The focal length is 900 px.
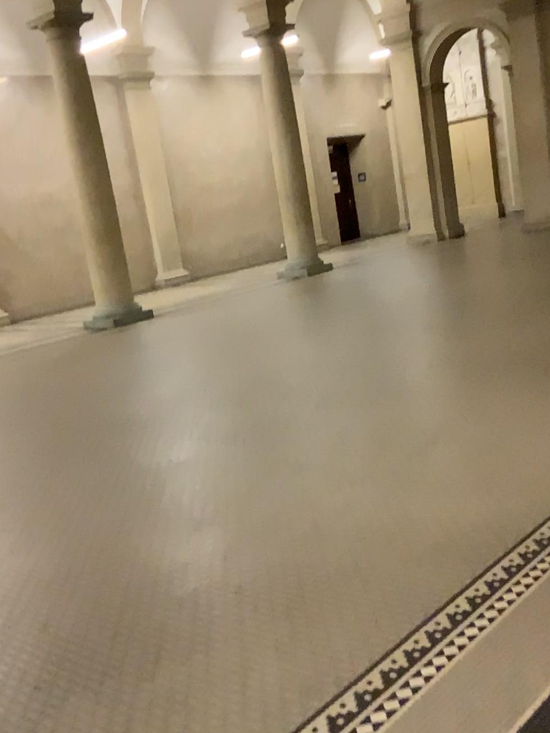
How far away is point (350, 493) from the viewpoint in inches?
167

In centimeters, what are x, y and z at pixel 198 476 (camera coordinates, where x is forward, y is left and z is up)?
(486, 41, -59)

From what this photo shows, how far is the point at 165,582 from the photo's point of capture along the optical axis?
11.8 ft

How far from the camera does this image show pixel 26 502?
493 cm

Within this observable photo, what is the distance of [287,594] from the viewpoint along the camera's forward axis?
3.28 meters

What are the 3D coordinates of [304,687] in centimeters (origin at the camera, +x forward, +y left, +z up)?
(265, -9, -93)

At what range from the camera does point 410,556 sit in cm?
343

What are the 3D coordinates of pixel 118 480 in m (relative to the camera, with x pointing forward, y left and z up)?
(5.02, 0.87, -0.64)

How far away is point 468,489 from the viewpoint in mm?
4059

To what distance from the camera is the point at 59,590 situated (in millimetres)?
3685

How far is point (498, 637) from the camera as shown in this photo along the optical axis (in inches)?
109

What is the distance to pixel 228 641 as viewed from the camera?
3.02 metres
